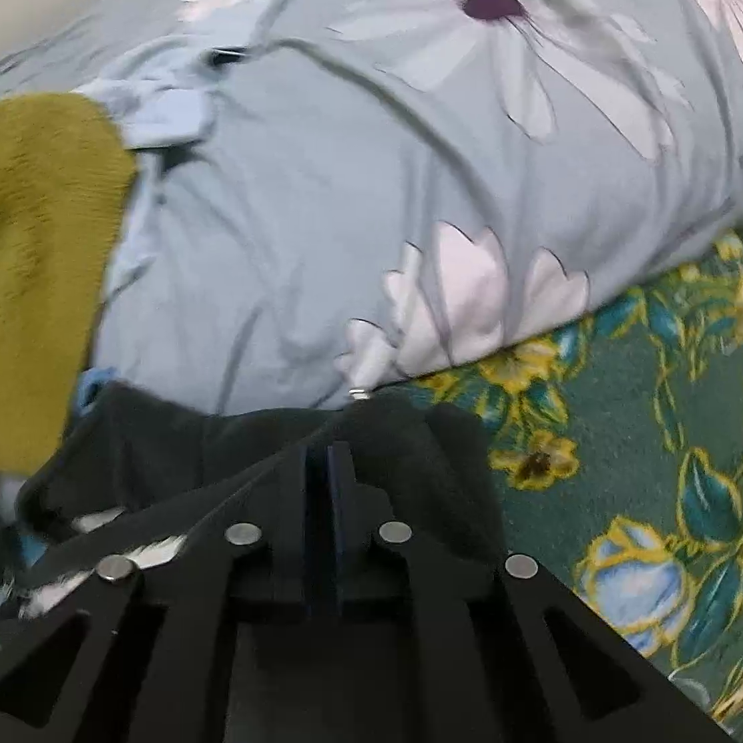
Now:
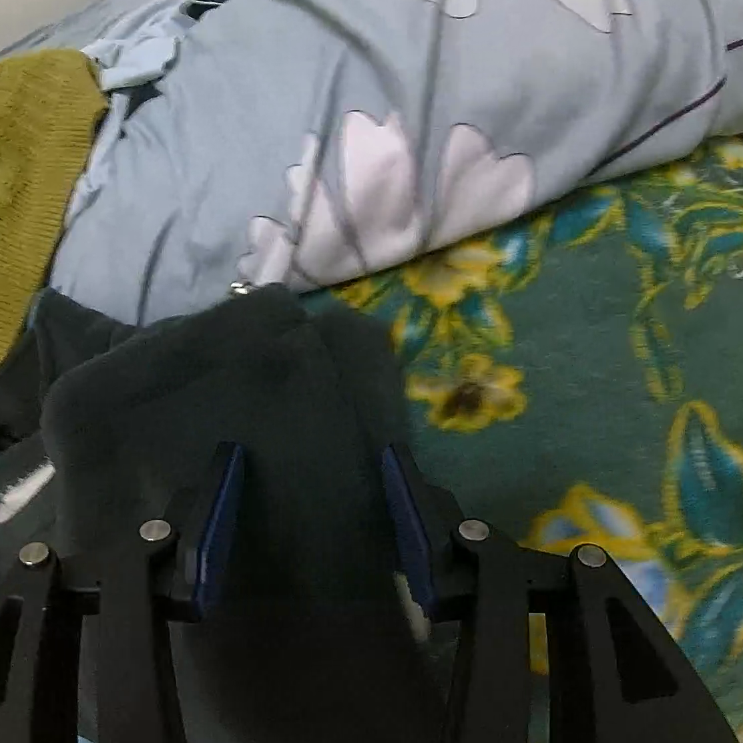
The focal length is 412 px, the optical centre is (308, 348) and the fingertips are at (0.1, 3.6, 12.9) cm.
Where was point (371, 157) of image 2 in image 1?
[468, 273]
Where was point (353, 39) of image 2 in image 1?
[441, 147]
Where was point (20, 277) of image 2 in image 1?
[59, 356]
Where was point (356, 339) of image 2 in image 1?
[458, 429]
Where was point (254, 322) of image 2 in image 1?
[377, 422]
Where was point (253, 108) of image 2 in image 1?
[334, 202]
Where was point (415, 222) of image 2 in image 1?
[499, 328]
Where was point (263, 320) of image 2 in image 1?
[384, 420]
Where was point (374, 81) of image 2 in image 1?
[463, 195]
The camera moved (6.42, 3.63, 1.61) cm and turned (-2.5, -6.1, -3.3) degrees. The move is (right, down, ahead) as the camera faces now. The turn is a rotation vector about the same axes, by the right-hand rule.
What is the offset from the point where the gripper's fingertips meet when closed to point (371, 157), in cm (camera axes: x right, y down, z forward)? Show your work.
Same point in image 1: (468, 273)
Lens distortion: large, but it mostly cancels out here
Corrected for the turn = (468, 273) rotated by (2.5, 6.1, 3.3) degrees = (527, 261)
Shift in x = 527 - 371 = 156 px
Pixels from centre = 527 - 308 = 219 px
Depth = (focal length * move right - pixels from centre * move ahead) / shift = (412 * 6.42 - 219 * 1.61) / 156 = (2645.04 - 352.59) / 156 = 2292.45 / 156 = 14.7 cm
Right of the camera: about 2.5 cm
Down from the camera: about -7.5 cm
From the fingertips = (right, down, depth) - fingertips = (2.5, -7.5, 14.7) - (0.1, 3.6, 12.9) = (2.4, -11.1, 1.8) cm
Between the fingers? no
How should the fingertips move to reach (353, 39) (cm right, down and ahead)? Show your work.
Same point in image 1: (441, 147)
Lens distortion: too large to triangulate
Estimated depth: about 13.5 cm
Right of the camera: about 1.9 cm
Down from the camera: about -12.9 cm
From the fingertips = (right, down, depth) - fingertips = (1.9, -12.9, 13.5) - (0.1, 3.6, 12.9) = (1.8, -16.5, 0.6) cm
Between the fingers? no
